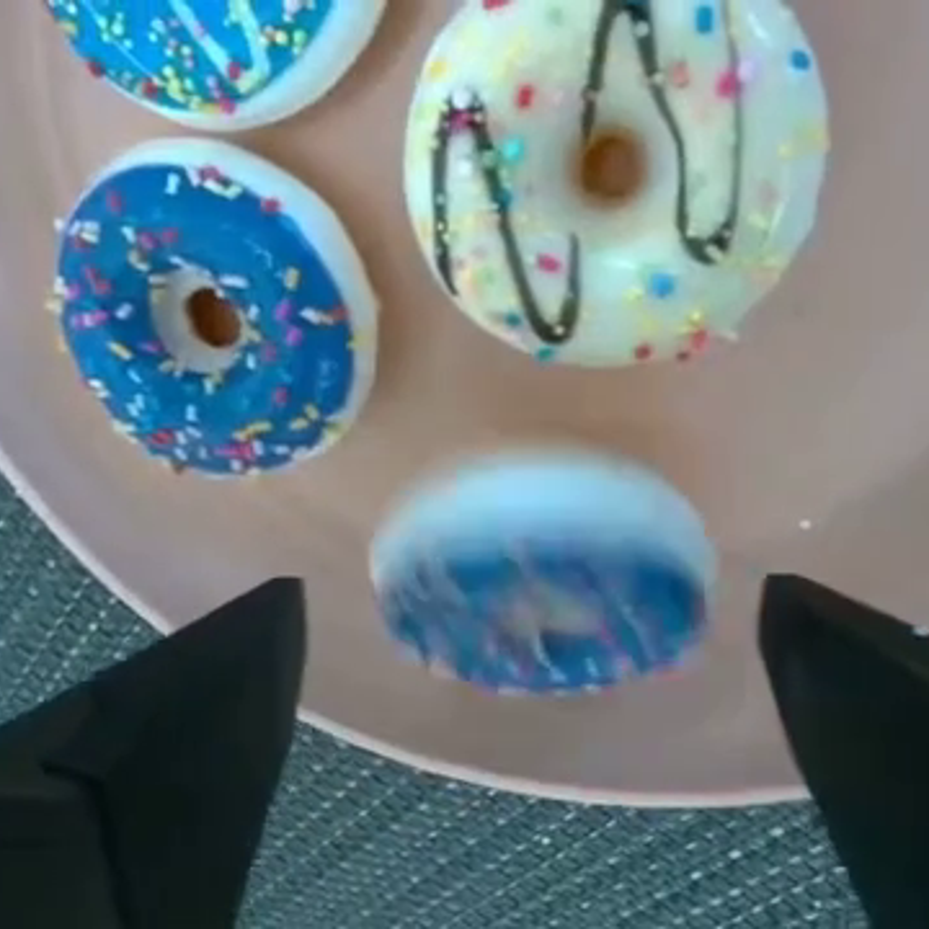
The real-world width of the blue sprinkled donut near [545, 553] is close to 3.4 cm.
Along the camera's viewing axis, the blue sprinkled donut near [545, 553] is 11.3 cm out.
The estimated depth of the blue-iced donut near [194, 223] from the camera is 10.8 cm.
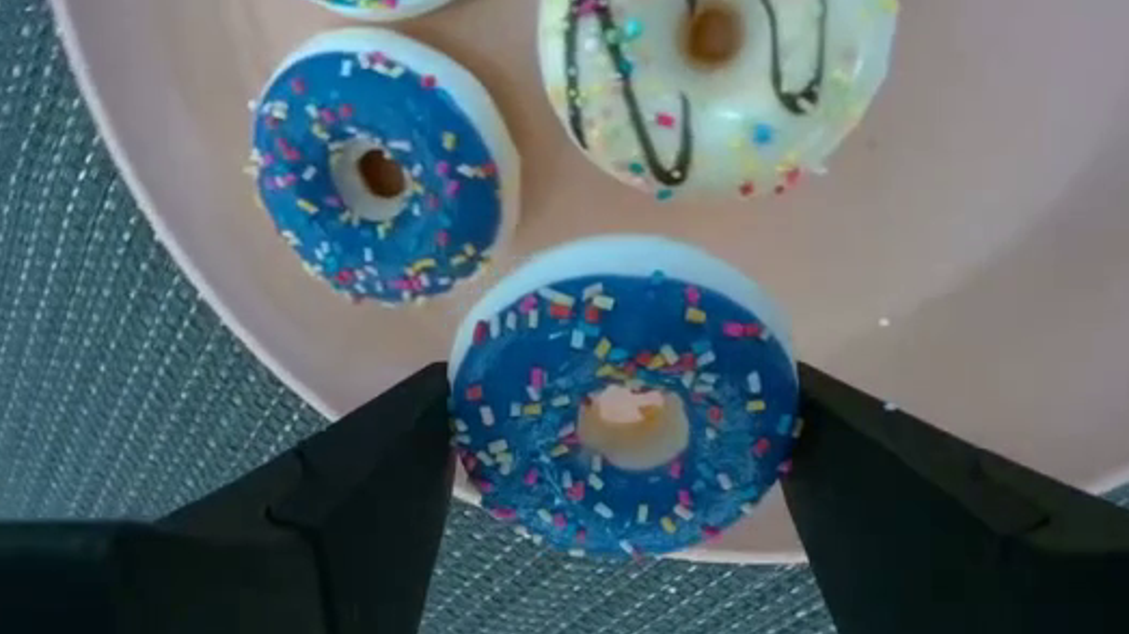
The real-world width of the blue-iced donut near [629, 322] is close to 4.4 cm.
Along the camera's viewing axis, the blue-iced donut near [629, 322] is 8.4 cm out.
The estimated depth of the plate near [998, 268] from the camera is 11.4 cm.
